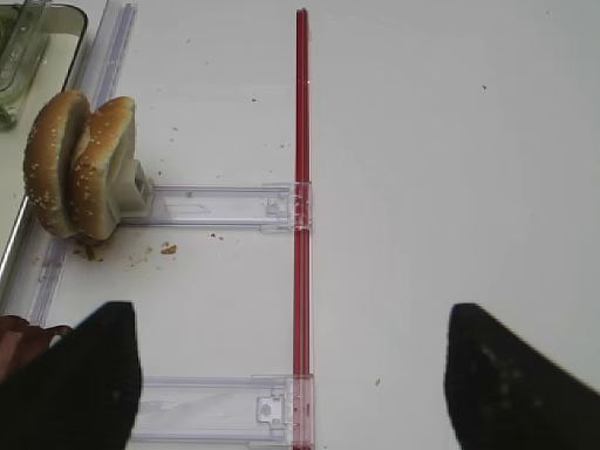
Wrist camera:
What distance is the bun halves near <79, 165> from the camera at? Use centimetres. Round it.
33 cm.
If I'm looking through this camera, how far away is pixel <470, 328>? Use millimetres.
106 mm.
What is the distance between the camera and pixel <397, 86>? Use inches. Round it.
19 in.
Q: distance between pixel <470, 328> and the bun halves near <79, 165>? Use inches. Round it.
11 in.
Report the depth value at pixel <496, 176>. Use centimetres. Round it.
43 cm.
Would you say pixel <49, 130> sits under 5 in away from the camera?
No.
